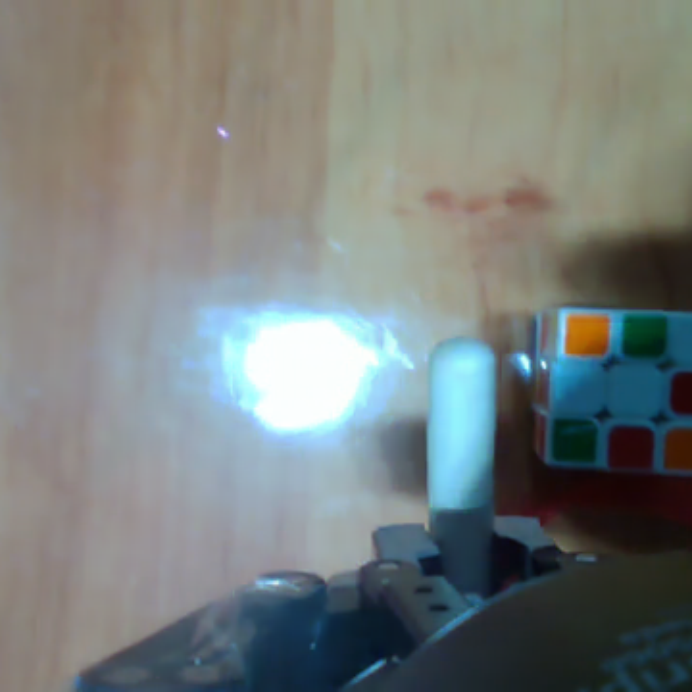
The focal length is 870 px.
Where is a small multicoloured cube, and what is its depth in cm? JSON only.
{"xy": [629, 364], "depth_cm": 29.4}
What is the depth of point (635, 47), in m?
0.347
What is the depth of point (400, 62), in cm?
36.0
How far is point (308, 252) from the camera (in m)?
0.365
